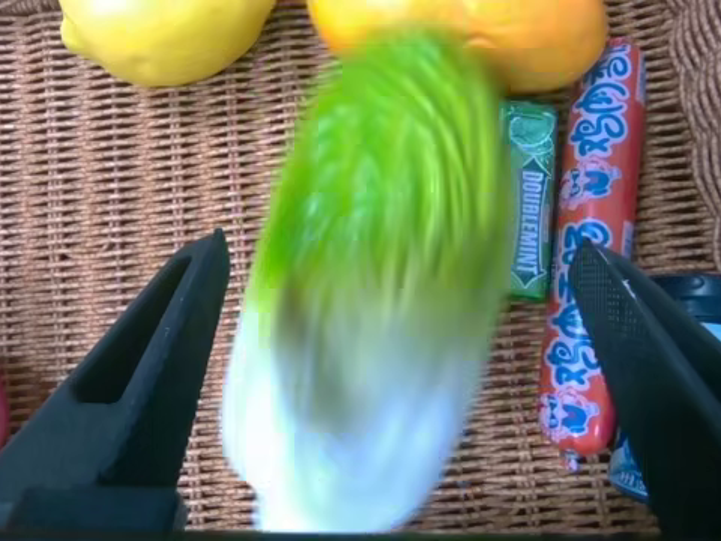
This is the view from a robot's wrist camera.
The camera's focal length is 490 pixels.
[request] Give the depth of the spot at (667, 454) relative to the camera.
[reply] about 3.3 inches
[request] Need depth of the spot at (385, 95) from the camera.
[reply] about 6.1 inches
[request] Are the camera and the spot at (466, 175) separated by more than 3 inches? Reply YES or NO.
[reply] YES
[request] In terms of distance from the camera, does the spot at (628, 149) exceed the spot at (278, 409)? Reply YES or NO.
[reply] YES
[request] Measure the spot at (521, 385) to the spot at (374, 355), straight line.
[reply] about 3.9 inches
